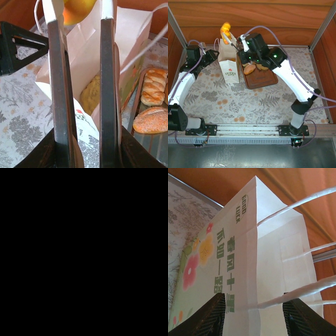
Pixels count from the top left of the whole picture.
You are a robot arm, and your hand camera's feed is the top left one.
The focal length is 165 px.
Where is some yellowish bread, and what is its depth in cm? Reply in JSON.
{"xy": [94, 94], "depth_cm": 44.8}
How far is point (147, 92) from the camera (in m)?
0.449
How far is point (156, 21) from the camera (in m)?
0.560
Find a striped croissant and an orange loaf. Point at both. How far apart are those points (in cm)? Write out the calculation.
Striped croissant: at (154, 86), depth ~ 44.5 cm
Orange loaf: at (156, 119), depth ~ 40.0 cm
Difference in the image plane ~ 7.8 cm
Depth difference = 44.5 - 40.0 = 4.5 cm
Total distance = sqrt(difference in the image plane**2 + depth difference**2) = sqrt(7.8**2 + 4.5**2) = 9.0 cm
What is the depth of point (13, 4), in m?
0.627
